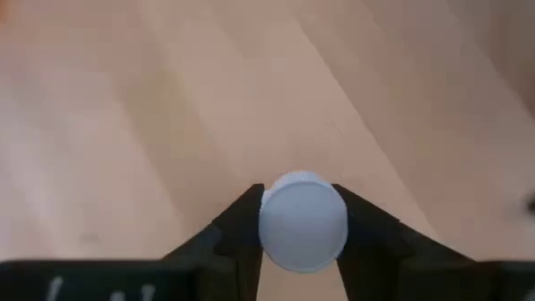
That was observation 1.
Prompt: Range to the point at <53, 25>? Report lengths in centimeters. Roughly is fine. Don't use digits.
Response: twenty-three centimetres

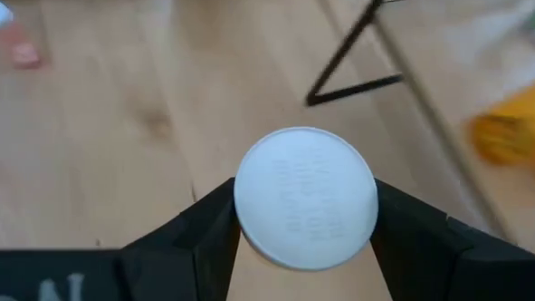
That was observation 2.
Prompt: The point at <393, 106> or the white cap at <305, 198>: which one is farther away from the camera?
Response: the point at <393, 106>

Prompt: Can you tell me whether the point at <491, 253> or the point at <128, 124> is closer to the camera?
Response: the point at <491, 253>

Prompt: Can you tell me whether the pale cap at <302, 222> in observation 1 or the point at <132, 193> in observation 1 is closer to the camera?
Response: the pale cap at <302, 222> in observation 1

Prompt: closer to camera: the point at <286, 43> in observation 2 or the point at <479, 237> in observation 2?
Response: the point at <479, 237> in observation 2

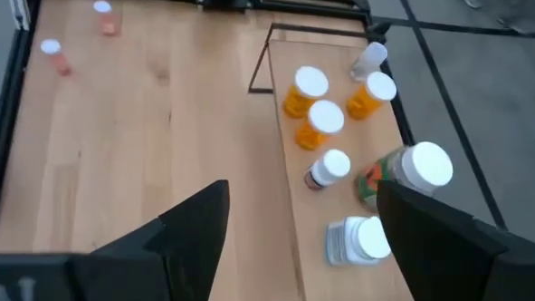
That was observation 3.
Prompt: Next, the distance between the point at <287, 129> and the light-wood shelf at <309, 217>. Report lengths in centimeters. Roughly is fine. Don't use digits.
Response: thirteen centimetres

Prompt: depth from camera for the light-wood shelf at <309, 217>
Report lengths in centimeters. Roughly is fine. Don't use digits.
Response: thirty-eight centimetres

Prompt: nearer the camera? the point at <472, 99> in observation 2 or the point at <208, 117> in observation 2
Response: the point at <472, 99> in observation 2

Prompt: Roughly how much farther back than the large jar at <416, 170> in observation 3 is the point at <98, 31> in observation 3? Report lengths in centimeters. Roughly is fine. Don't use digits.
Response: twenty-seven centimetres

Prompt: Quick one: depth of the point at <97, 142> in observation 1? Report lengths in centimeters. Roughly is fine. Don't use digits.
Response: twenty-two centimetres

